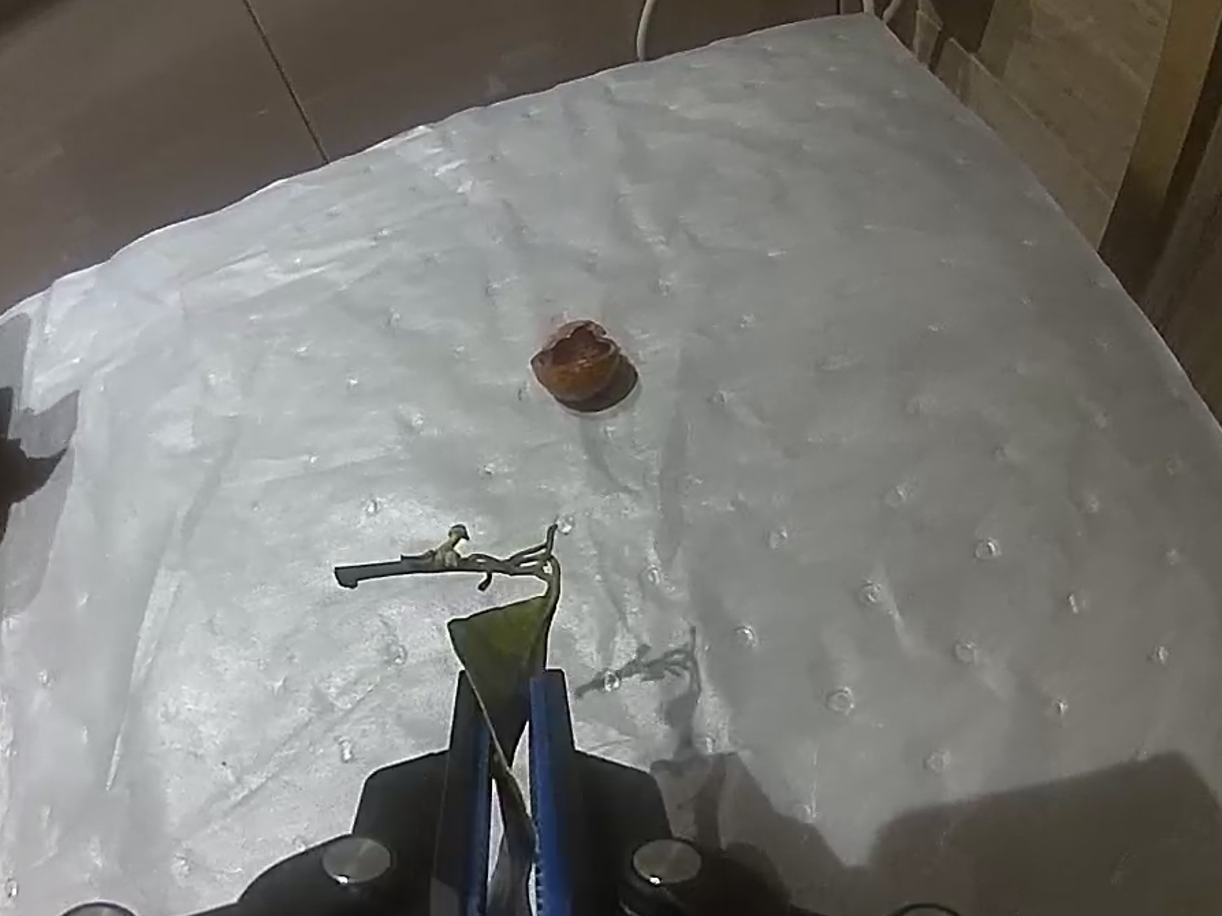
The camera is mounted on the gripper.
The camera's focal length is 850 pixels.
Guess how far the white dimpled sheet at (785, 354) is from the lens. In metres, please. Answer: Roughly 0.230 metres
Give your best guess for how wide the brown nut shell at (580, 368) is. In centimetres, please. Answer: Roughly 2.6 centimetres
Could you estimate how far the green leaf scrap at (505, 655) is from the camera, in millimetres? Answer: Roughly 137 millimetres
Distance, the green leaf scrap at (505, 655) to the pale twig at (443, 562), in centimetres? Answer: Roughly 8.1 centimetres
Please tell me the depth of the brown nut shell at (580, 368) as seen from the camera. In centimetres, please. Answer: Roughly 22.7 centimetres
